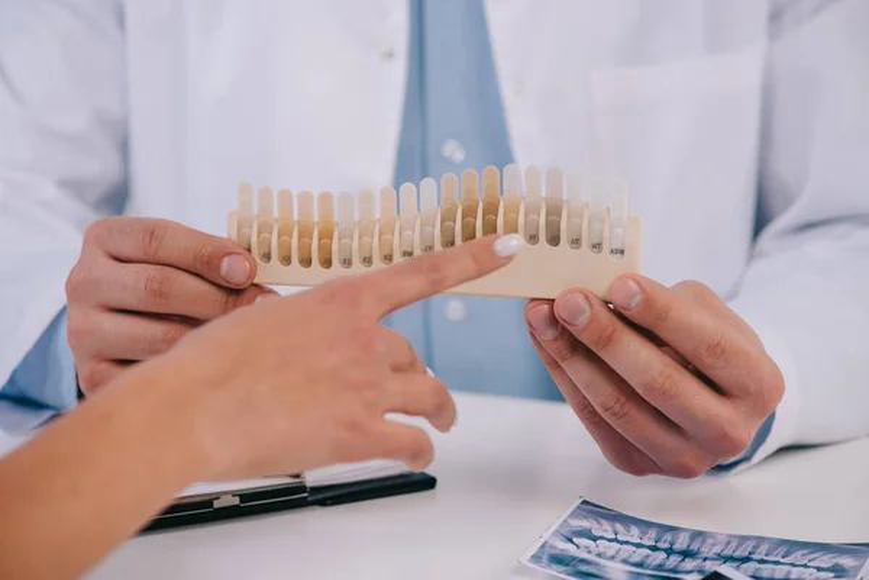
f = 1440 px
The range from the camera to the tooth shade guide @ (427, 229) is 68 centimetres.
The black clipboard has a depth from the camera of 67 centimetres.
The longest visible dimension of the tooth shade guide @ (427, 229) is 20 centimetres.
